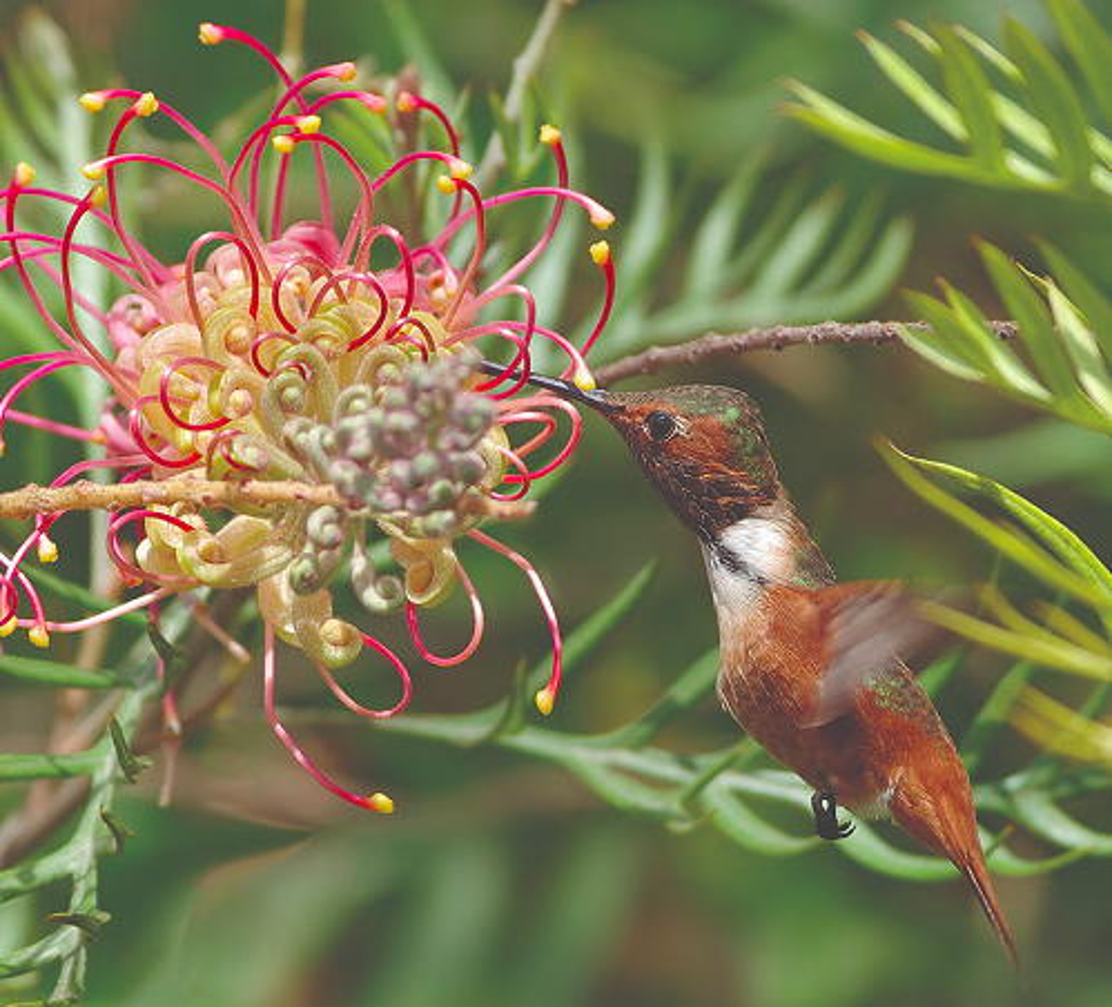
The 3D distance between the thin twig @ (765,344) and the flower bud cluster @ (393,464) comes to 5.1 cm.
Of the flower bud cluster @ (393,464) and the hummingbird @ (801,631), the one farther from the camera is the hummingbird.
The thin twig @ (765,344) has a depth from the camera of 27.2 cm.
